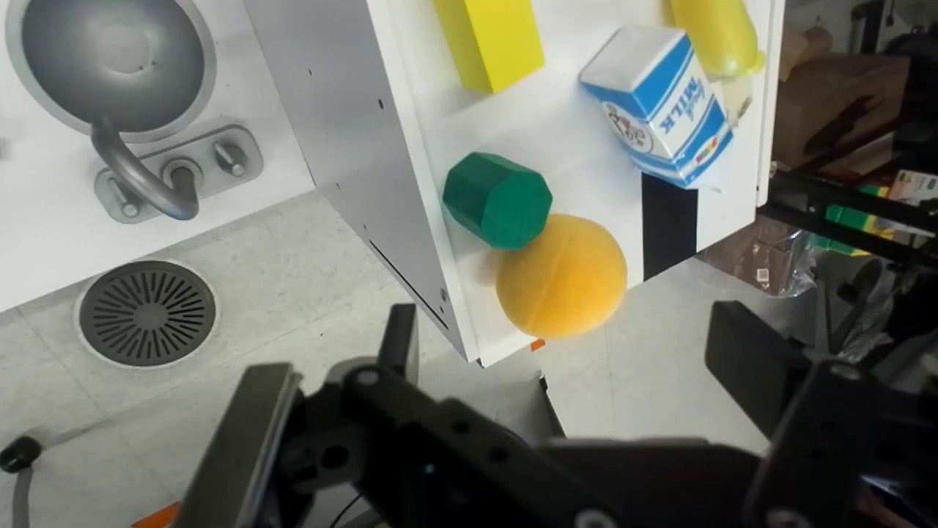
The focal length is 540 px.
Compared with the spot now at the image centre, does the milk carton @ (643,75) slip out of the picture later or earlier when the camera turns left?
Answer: Earlier.
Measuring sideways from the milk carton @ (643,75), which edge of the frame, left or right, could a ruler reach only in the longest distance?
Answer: Left.
